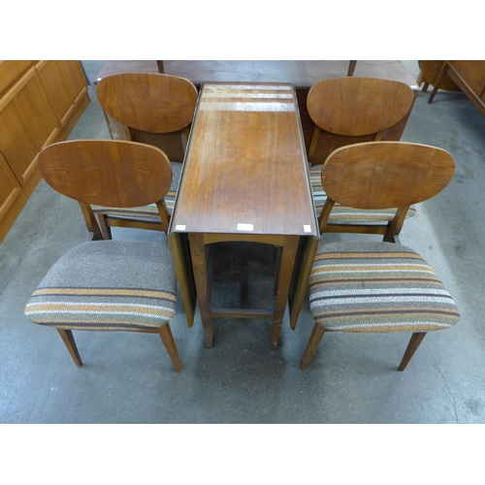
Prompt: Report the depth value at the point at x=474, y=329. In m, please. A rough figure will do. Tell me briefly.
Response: Close to 1.9 m.

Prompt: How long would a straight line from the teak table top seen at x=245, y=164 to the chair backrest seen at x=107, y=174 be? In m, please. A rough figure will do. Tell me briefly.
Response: Looks like 0.5 m.

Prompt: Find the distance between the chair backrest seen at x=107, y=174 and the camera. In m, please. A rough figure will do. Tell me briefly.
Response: About 1.4 m.

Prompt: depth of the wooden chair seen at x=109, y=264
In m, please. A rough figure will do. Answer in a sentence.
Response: The camera is 1.5 m from the wooden chair seen at x=109, y=264.

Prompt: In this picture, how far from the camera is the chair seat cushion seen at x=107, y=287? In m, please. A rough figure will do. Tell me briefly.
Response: 1.5 m or so.

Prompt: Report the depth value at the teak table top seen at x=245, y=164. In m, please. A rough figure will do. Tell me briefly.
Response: 1.5 m or so.

